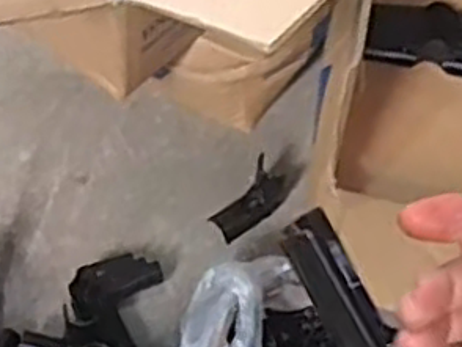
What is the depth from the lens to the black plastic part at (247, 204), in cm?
88.9
